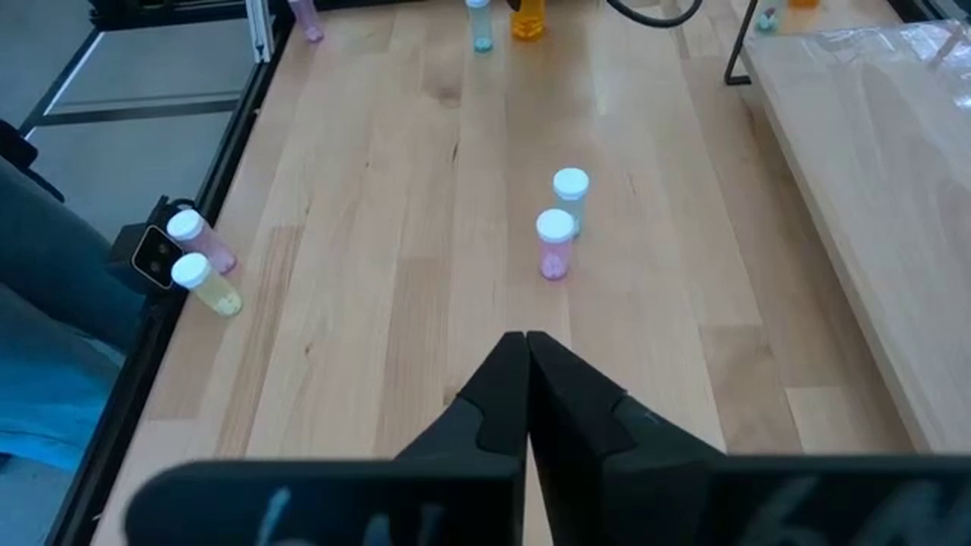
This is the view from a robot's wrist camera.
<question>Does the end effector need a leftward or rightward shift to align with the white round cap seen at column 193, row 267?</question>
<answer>Left for the white round cap seen at column 193, row 267.</answer>
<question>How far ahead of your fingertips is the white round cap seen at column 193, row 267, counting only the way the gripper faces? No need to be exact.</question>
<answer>It's 0.25 meters.</answer>
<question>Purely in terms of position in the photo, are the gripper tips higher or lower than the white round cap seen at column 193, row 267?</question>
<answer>In the photo, the gripper tips appear lower than the white round cap seen at column 193, row 267.</answer>
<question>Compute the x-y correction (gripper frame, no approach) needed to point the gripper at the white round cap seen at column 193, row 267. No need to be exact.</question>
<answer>Move the gripper 0.23 meters left and 0.07 meters down.</answer>
